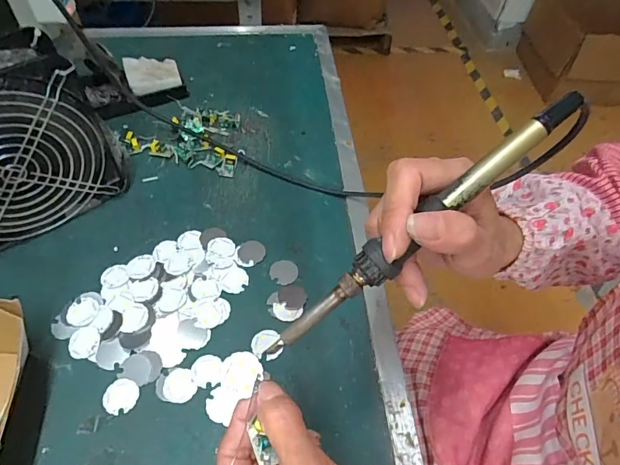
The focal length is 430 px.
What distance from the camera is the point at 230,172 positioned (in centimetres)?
44.8

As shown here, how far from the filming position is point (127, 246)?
39.1 centimetres

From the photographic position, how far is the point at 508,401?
16.25 inches

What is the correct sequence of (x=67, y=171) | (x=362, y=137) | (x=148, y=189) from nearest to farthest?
(x=67, y=171), (x=148, y=189), (x=362, y=137)

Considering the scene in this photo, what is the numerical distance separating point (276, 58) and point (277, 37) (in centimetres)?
5.4

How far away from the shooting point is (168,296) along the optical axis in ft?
1.168

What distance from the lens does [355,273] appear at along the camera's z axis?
0.744 ft

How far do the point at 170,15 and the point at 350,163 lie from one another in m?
0.555

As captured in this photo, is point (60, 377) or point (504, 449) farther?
point (504, 449)

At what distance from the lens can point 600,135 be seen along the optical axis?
1772mm

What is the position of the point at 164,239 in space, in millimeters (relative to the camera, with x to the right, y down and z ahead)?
(-134, 7, 398)

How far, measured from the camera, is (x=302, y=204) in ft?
1.415

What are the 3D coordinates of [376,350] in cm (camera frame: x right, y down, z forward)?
(5.2, 9.3, 34.1)

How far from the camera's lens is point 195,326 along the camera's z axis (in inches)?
13.60

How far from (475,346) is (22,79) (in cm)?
48.1

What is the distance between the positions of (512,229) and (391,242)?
12.9cm

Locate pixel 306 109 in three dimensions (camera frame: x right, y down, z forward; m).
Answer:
(-0.004, -0.149, 0.524)

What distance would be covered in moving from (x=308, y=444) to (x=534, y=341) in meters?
0.345

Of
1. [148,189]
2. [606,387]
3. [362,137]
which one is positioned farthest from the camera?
[362,137]

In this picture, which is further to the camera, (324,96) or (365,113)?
(365,113)

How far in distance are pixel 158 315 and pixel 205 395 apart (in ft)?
0.247

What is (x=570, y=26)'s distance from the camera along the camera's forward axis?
5.723 ft

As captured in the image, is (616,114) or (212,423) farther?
(616,114)
